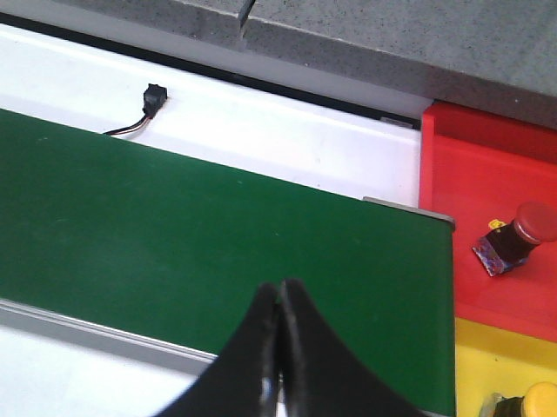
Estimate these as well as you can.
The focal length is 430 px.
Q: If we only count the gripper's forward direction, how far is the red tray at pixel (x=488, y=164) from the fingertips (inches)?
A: 14.7 inches
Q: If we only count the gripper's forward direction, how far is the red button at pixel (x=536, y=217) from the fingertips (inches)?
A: 9.1 inches
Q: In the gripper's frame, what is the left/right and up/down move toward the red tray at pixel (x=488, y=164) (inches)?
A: Right: 9.2 inches / down: 2.5 inches
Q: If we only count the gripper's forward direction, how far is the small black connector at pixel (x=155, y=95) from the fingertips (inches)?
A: 15.0 inches
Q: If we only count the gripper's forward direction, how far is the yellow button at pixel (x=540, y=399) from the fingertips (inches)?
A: 4.5 inches
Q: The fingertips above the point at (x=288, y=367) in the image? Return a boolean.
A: True
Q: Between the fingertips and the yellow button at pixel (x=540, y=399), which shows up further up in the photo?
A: The fingertips
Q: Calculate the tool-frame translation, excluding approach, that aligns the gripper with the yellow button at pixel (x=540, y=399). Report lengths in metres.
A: Right: 0.164 metres / down: 0.144 metres
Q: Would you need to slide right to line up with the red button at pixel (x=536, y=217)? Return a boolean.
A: True
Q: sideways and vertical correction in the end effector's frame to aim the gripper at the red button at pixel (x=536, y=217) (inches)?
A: Right: 8.2 inches / down: 2.7 inches
